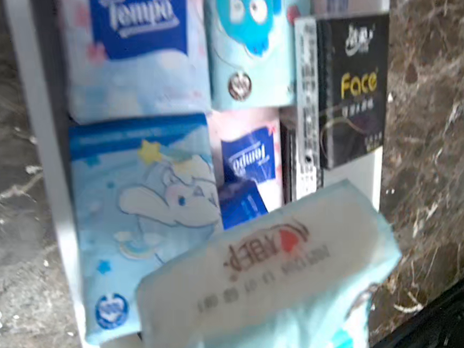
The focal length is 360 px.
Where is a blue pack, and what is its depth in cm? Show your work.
Pixel: (147, 211)
Edges: (78, 234), (220, 222)
Size in the image = √((220 − 78)² + (234 − 222)²) = 143 px
True size ≈ 4.8 cm
Distance from the camera = focal length × true size / size in the image = 360 × 4.8 / 143 = 12.1 cm
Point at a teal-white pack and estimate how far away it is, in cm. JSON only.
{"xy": [244, 307], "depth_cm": 6.9}
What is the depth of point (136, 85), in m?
0.13
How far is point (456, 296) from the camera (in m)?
0.43
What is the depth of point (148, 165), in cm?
13.0
